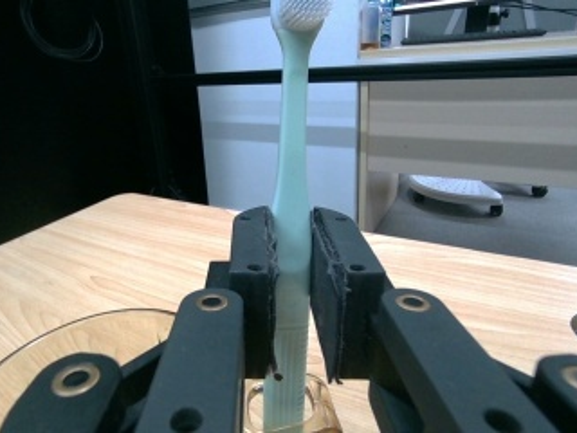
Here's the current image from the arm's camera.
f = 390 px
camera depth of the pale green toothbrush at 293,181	10 cm
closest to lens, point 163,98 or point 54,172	Point 54,172
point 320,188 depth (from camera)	156 cm
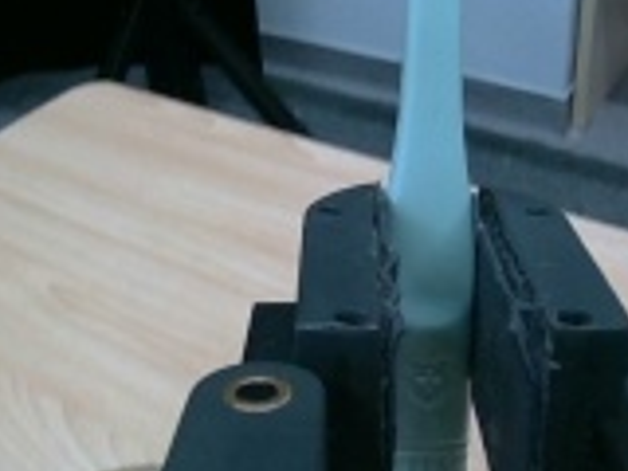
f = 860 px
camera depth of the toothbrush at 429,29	10 cm
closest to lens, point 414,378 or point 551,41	Point 414,378
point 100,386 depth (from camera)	40 cm
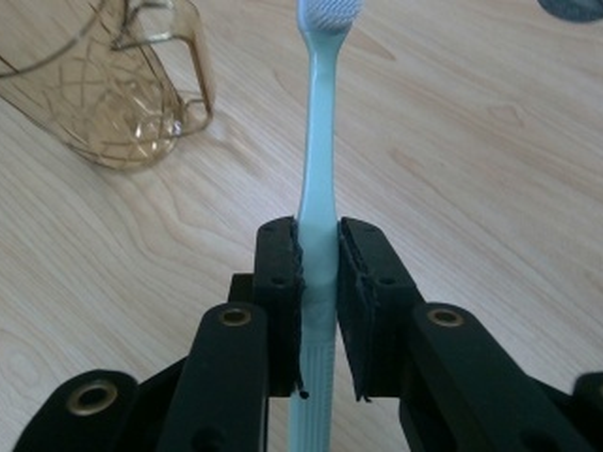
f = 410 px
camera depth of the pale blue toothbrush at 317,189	10 cm
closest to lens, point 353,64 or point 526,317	Point 526,317
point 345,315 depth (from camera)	9 cm
